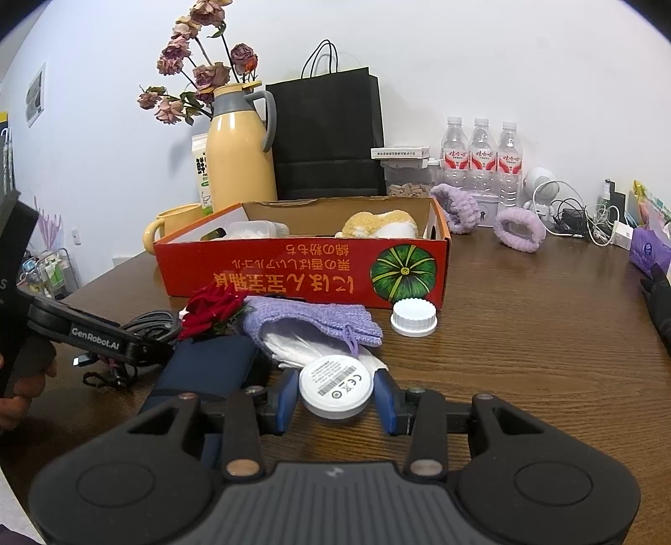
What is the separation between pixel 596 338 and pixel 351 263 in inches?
9.76

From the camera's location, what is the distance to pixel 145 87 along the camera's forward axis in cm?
74.1

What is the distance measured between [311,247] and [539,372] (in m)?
0.218

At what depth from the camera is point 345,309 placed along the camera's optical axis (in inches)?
9.80

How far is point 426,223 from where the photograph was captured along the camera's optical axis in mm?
456

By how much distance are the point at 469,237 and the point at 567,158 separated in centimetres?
38.8

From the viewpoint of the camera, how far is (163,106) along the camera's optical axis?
1.715ft

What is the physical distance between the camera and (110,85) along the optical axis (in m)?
0.755

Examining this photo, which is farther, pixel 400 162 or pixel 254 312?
pixel 400 162

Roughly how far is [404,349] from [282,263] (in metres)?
0.138

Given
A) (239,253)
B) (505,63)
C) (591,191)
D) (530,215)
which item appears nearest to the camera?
(239,253)

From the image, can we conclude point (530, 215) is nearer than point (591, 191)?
Yes

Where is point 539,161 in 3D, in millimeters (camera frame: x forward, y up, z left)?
(554, 325, -469)

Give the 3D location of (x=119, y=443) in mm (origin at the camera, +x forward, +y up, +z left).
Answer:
(54, -33, 50)

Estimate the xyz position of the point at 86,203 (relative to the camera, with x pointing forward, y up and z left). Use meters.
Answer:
(1.080, 0.476, 1.197)

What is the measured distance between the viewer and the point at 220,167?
52.9 centimetres

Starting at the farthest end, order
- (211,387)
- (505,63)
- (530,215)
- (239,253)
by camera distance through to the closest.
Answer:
(505,63) → (530,215) → (239,253) → (211,387)

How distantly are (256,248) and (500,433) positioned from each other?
0.266 meters

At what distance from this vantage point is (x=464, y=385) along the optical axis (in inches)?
7.75

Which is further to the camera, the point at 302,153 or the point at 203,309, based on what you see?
the point at 302,153

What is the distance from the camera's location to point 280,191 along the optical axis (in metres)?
0.680

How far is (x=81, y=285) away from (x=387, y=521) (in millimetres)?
2061

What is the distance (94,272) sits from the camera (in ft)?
4.199
